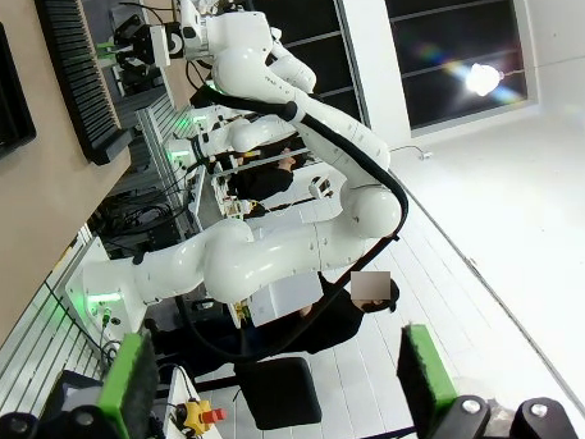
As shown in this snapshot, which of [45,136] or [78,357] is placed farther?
[78,357]

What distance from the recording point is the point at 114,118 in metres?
0.999

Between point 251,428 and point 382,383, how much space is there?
81.9 centimetres

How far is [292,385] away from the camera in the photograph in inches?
88.54

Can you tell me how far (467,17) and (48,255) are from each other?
5250 mm

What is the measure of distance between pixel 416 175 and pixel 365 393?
258.7cm

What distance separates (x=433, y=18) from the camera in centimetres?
468.4

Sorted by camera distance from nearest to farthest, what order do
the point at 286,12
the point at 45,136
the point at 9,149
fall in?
the point at 9,149 < the point at 45,136 < the point at 286,12

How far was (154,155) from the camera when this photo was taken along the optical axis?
188.1cm

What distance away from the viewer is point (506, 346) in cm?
245.4

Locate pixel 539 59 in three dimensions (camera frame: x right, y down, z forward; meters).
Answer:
(2.815, -1.765, 4.488)

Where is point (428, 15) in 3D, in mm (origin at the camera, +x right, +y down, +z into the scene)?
(1539, -2257, 4673)

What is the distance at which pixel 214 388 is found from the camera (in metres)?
2.612

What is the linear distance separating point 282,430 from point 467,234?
6.692ft

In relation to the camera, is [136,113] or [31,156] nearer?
[31,156]

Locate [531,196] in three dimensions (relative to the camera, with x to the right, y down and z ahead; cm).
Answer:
(202.5, -17.1, 354.6)

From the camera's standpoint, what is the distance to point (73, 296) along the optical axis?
2.945 ft

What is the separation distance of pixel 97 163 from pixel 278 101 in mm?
386

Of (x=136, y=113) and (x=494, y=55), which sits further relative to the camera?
(x=494, y=55)

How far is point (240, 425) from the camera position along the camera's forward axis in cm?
261.9

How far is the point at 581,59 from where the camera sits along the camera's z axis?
378.9 cm

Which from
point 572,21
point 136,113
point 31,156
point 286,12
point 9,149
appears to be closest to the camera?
point 9,149

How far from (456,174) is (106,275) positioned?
392.9 centimetres
